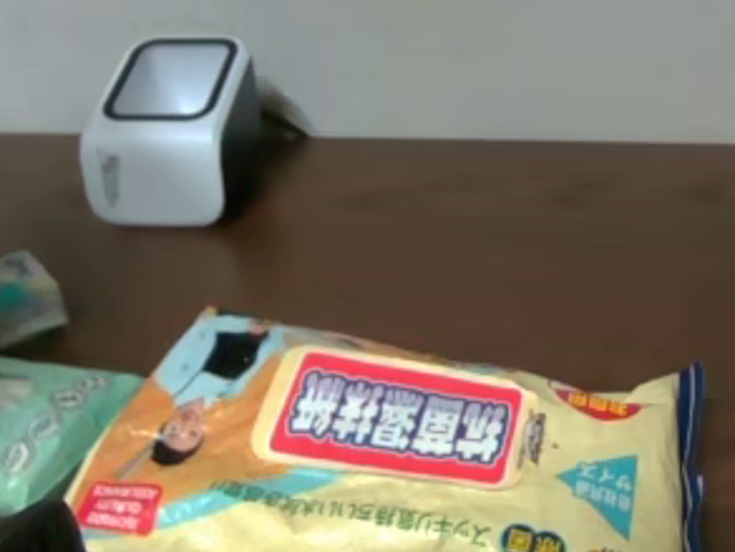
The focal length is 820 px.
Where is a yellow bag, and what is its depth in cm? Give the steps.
Position in the image: (320, 460)
Opposite edges: (140, 395), (699, 538)
Apparent span = sqrt((699 - 140)**2 + (538 - 395)**2) = 577 px
Physical span ~ 20.0 cm
Distance from the camera = focal length * physical span / apparent span = 820 * 20.0 / 577 = 28.4 cm
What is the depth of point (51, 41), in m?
0.605
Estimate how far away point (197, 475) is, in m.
0.270
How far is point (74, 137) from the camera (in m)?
0.636
